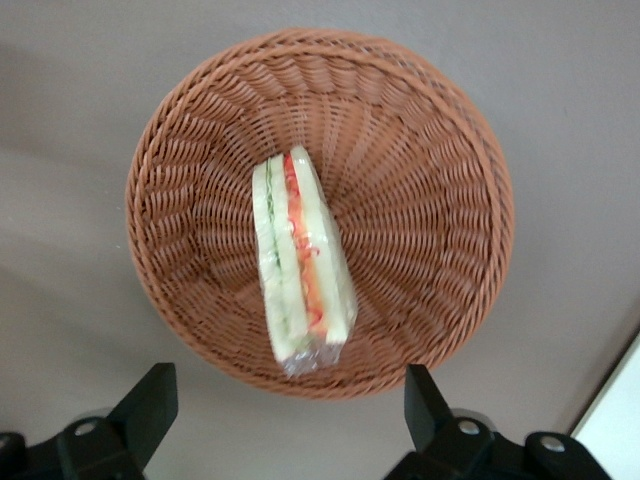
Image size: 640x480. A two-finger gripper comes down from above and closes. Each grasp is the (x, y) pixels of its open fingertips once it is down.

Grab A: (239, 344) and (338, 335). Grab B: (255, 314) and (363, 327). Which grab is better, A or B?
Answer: B

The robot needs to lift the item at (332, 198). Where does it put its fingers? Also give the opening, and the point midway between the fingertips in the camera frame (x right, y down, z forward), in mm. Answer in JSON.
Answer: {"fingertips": [[242, 303], [366, 279]], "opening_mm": 86, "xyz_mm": [-13, 31, 256]}

